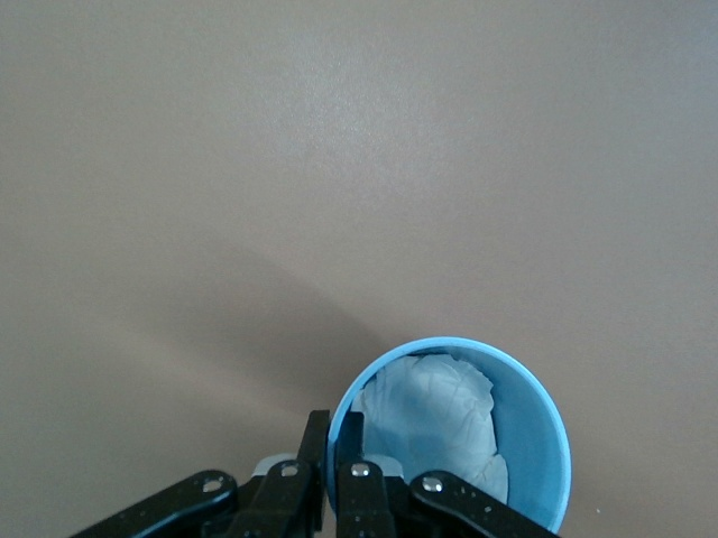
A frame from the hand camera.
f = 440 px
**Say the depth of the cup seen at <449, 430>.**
~6.5 inches.

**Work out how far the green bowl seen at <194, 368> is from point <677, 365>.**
Not visible.

